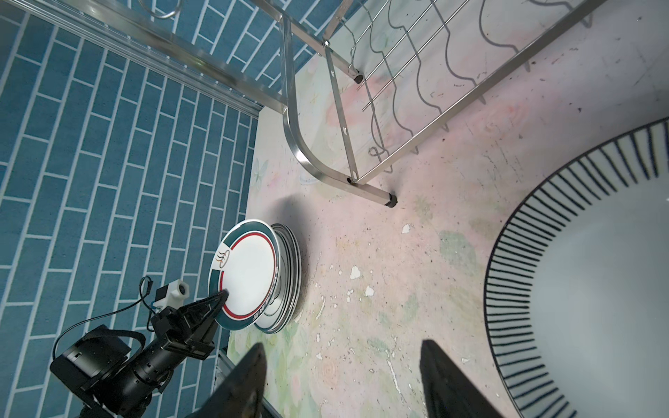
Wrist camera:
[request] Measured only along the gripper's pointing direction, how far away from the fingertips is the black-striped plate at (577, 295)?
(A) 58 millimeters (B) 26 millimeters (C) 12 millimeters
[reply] (A) 58 millimeters
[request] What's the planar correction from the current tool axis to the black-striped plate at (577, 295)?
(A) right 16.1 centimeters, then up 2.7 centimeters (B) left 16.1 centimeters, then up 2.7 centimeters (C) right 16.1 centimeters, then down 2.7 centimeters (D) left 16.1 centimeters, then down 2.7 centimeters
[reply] (C) right 16.1 centimeters, then down 2.7 centimeters
